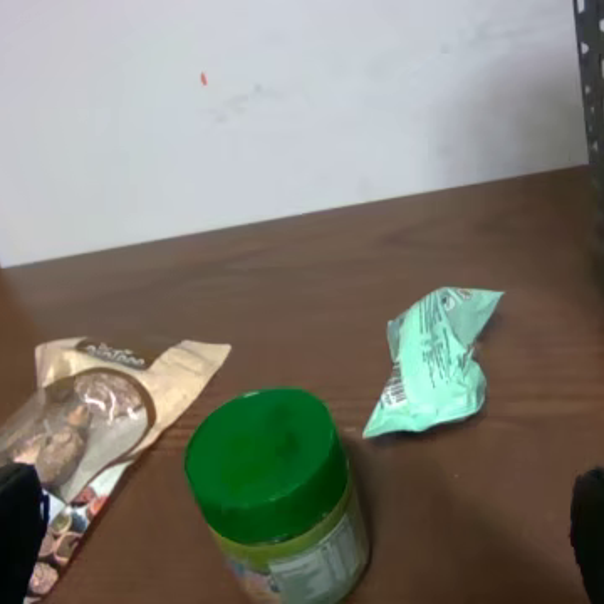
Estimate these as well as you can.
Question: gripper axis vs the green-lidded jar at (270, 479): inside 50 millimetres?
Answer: nope

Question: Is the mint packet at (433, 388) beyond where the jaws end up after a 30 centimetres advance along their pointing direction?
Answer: nope

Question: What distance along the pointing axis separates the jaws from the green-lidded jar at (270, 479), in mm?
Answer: 90 millimetres

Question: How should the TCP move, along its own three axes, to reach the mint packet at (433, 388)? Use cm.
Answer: 6.9 centimetres right, 9.8 centimetres down and 17.3 centimetres forward

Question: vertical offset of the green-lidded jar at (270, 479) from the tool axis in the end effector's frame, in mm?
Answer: 83 millimetres down

